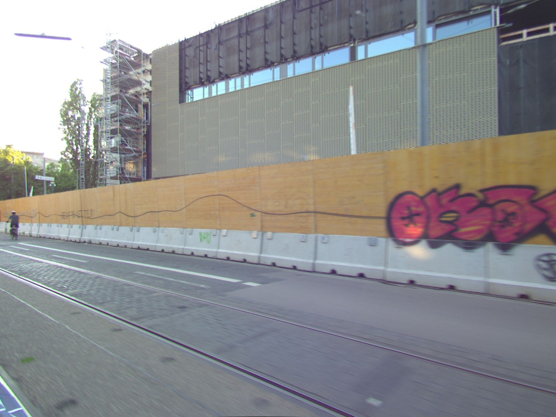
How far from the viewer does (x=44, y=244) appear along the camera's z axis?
19505 millimetres

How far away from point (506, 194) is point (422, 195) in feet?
5.05

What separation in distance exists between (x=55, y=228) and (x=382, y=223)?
74.2ft

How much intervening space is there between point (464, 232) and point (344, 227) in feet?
9.03

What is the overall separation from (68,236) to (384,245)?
1987 centimetres

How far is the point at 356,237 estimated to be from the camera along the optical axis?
348 inches

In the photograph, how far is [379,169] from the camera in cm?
836

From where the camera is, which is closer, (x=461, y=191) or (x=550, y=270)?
(x=550, y=270)

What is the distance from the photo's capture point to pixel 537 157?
646 cm

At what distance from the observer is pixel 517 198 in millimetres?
6684

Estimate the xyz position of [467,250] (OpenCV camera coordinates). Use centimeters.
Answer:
(384, 82, 722)

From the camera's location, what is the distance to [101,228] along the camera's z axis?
18061mm

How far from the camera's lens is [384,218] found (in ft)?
27.4

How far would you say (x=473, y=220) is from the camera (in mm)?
7184

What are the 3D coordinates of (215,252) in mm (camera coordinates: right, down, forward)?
(-2170, 1483, 11997)

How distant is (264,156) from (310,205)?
21.3 metres

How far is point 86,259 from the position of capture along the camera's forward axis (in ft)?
39.3

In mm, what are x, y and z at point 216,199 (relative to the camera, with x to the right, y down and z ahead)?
(-2194, -304, 12193)

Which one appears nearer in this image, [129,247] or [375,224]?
[375,224]

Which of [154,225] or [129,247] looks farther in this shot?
[129,247]

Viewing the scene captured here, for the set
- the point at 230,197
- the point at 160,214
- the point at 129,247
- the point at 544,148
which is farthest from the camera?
the point at 129,247

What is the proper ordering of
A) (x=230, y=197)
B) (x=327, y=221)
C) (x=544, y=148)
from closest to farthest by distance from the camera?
(x=544, y=148)
(x=327, y=221)
(x=230, y=197)

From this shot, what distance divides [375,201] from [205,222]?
6563 mm
